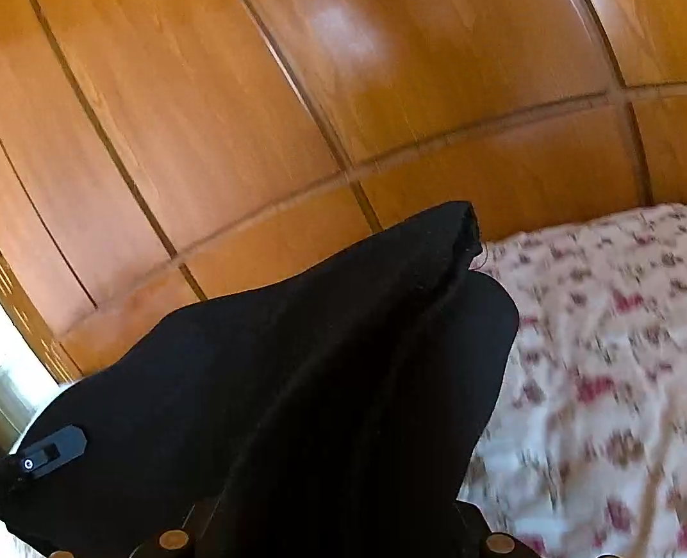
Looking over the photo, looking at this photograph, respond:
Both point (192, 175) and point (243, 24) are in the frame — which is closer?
point (243, 24)

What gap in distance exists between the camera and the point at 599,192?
0.426 m

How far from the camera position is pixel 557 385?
229 mm

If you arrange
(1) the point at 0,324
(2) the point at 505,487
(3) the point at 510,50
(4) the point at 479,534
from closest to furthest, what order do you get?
(4) the point at 479,534
(2) the point at 505,487
(3) the point at 510,50
(1) the point at 0,324

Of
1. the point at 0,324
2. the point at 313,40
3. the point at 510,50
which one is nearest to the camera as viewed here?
the point at 510,50

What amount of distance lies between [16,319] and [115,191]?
6.594 feet

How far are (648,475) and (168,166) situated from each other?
2.366ft

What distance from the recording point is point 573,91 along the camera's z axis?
1.255ft

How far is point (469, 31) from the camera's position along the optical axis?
0.392 meters

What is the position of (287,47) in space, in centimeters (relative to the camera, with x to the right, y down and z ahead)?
(-7.1, -32.0, 46.7)

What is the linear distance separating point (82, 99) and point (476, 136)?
2.263ft

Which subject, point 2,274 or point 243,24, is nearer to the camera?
point 243,24

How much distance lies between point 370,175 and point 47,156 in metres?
0.726

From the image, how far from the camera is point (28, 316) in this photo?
1.759 metres

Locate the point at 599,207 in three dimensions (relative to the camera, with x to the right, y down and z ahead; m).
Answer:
(0.331, -0.110, 0.435)

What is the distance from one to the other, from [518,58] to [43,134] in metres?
0.899

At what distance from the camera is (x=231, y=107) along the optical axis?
0.533 m

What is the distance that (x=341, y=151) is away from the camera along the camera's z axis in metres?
0.522

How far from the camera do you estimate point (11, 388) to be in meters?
2.672

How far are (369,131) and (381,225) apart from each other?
0.135 metres

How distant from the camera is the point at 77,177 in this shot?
687mm

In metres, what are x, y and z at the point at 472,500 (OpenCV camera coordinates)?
(0.073, 0.118, 0.183)

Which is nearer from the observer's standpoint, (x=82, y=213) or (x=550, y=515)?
(x=550, y=515)
